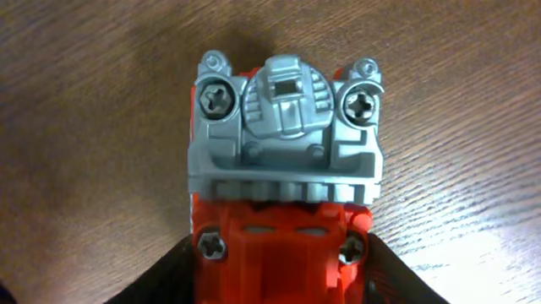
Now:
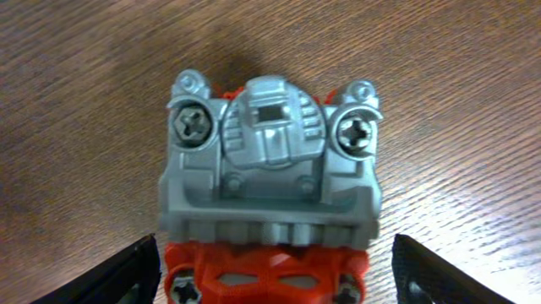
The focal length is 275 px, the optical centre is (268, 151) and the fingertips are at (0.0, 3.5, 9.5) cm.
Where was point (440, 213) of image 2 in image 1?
[432, 173]
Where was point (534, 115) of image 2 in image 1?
[526, 78]
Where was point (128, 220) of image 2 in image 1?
[140, 177]
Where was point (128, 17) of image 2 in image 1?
out of view
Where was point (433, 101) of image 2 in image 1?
[427, 65]
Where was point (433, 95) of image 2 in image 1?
[427, 59]
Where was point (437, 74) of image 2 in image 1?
[431, 39]
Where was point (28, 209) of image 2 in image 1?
[48, 166]
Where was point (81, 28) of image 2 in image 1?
out of view
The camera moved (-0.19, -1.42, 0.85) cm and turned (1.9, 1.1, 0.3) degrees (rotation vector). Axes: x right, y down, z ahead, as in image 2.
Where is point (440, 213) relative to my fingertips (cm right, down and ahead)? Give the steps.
In image 1: (432, 173)
Lens distortion: small
Corrected for the turn = (432, 173) rotated by (-1.9, -1.1, -0.3) degrees = (426, 181)
Parallax in y = 181 − 213 = -32 px
Pixels from centre = 181 − 151 = 30 px
Depth = (focal length × move down − pixels from centre × move ahead) ÷ parallax = (275 × (-1.42) − 30 × 0.85) ÷ (-32) = (-390.5 − 25.5) ÷ (-32) = -416 ÷ (-32) = 13.0 cm
Right of the camera ≈ 8.3 cm
Down from the camera ≈ 3.0 cm
Offset = (right, down, depth) − fingertips = (8.3, 3.0, 13.0) − (0.0, 3.5, 9.5) = (8.3, -0.5, 3.5) cm
Between the fingers? no
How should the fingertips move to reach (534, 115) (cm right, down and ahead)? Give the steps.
In image 1: (526, 78)
Lens distortion: small
Corrected for the turn = (526, 78) rotated by (-1.9, -1.1, -0.3) degrees = (514, 88)
Parallax in y = 88 − 115 = -27 px
Pixels from centre = 88 − 151 = -63 px
Depth = (focal length × move down − pixels from centre × move ahead) ÷ parallax = (275 × (-1.42) − (-63) × 0.85) ÷ (-27) = (-390.5 − (-53.55)) ÷ (-27) = -336.95 ÷ (-27) = 12.5 cm
Right of the camera ≈ 12.3 cm
Down from the camera ≈ -1.6 cm
Offset = (right, down, depth) − fingertips = (12.3, -1.6, 12.5) − (0.0, 3.5, 9.5) = (12.3, -5.1, 3.0) cm
Between the fingers? no
